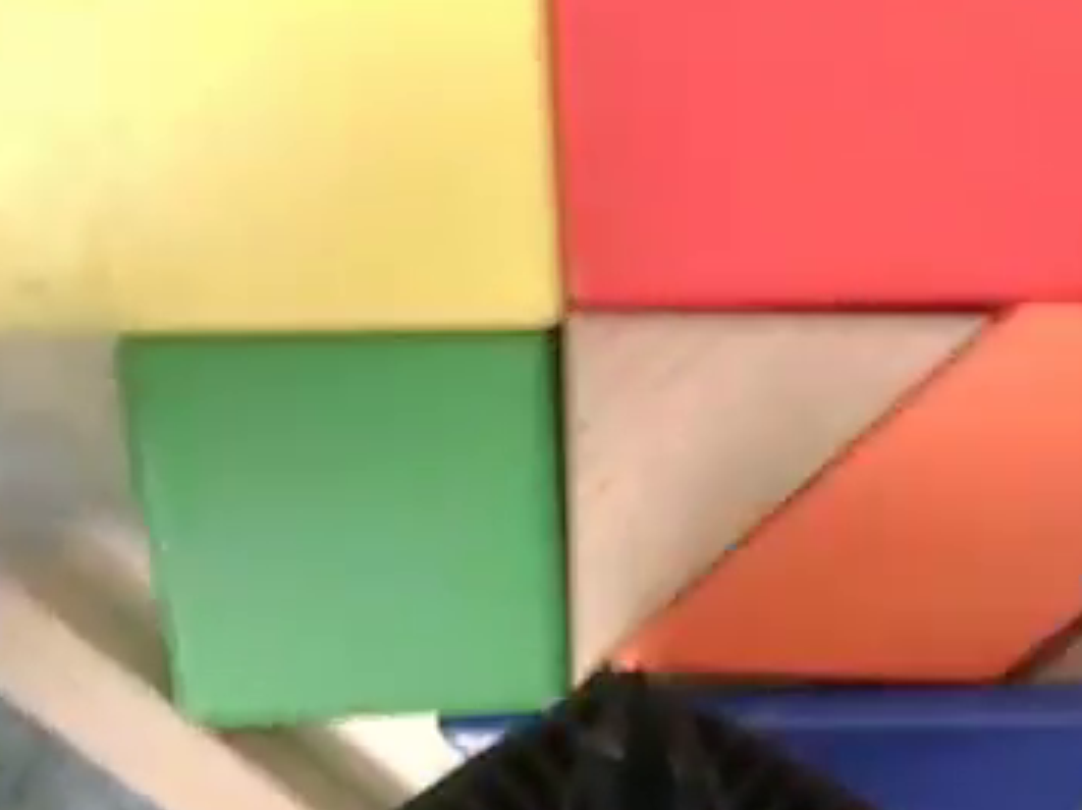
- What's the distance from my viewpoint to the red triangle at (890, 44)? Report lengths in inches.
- Approximately 4 in
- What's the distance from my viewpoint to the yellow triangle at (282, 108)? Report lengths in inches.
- Approximately 4 in
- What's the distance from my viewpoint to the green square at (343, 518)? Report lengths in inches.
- Approximately 5 in
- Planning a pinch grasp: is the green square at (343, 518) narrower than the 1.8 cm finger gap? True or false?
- False
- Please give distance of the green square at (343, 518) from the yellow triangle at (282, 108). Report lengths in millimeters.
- Approximately 34 mm
